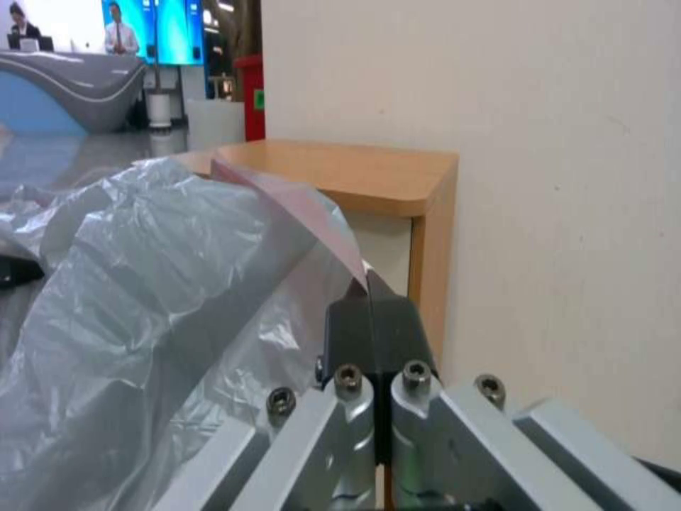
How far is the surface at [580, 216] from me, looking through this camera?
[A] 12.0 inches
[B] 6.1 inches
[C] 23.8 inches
C
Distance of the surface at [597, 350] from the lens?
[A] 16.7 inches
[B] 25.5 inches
B
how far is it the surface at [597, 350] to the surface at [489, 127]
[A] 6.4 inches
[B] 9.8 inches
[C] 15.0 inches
C
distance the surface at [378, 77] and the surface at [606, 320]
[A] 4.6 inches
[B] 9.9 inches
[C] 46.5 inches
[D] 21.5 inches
D
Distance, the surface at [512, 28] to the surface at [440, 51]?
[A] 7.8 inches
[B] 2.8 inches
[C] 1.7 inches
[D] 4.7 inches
D
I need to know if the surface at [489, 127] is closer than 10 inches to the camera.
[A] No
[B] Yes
A
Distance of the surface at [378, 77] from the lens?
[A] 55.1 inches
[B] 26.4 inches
B
